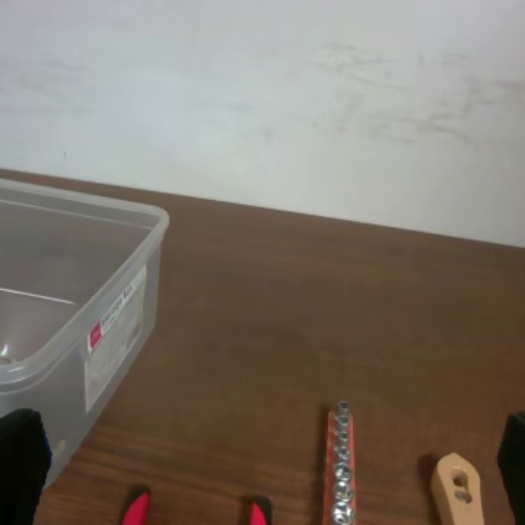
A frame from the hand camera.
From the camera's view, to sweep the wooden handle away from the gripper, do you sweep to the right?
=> Yes
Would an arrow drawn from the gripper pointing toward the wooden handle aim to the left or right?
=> Right
